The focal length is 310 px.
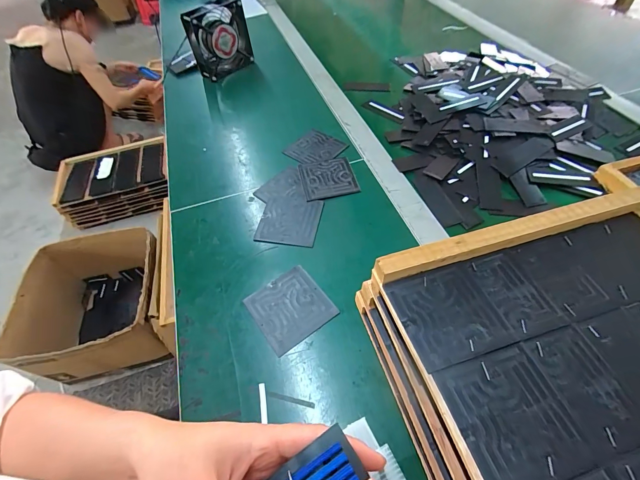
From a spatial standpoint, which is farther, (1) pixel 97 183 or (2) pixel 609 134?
(1) pixel 97 183

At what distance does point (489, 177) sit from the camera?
45.7cm

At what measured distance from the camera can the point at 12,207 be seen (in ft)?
4.836

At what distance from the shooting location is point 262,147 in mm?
530

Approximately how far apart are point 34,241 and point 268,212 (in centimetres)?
149.5

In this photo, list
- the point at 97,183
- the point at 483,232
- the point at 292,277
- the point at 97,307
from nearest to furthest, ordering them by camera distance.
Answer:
the point at 483,232 < the point at 292,277 < the point at 97,307 < the point at 97,183

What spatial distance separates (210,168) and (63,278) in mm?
964

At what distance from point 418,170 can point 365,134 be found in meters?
0.116

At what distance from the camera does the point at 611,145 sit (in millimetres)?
494

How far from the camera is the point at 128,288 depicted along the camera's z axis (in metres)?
1.182

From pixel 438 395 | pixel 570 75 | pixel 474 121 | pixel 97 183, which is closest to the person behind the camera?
pixel 438 395

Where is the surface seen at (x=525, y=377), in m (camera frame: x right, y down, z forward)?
(0.150, 0.100, 0.230)

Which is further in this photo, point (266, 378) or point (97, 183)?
point (97, 183)

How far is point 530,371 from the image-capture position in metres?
0.232

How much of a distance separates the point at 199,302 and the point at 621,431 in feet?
1.238

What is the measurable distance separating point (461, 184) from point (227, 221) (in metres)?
0.340

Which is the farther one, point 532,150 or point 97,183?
point 97,183

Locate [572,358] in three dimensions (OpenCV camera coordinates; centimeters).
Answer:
(19.1, 9.0, 23.7)

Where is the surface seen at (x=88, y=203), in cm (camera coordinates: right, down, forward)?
(-96.4, -15.2, 131.2)

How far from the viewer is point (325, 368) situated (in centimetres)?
31.3

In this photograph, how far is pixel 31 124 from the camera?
4.901 feet

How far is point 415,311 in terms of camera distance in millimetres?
263

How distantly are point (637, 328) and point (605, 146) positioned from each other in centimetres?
37.6
